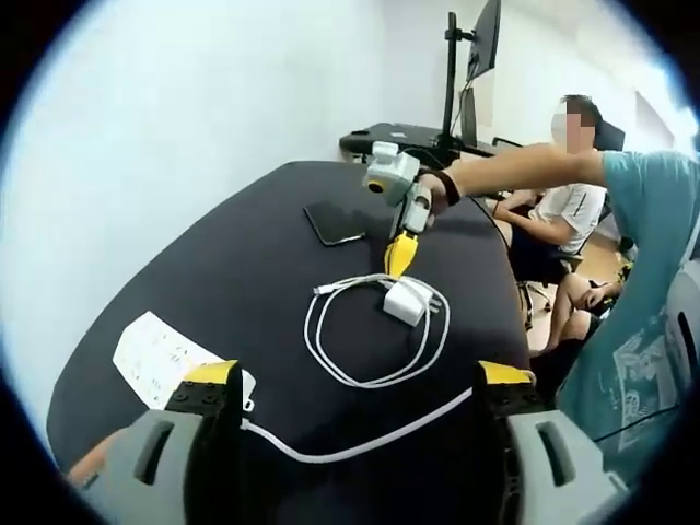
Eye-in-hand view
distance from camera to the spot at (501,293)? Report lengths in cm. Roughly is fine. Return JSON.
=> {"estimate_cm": 30}
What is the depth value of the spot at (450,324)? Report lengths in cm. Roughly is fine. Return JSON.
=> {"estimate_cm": 26}
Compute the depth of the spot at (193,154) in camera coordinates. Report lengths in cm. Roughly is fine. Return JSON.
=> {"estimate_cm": 41}
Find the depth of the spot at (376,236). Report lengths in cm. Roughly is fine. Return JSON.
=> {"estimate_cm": 40}
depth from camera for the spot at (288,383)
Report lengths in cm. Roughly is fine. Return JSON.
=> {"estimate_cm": 21}
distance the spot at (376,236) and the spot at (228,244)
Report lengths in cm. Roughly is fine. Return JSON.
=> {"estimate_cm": 28}
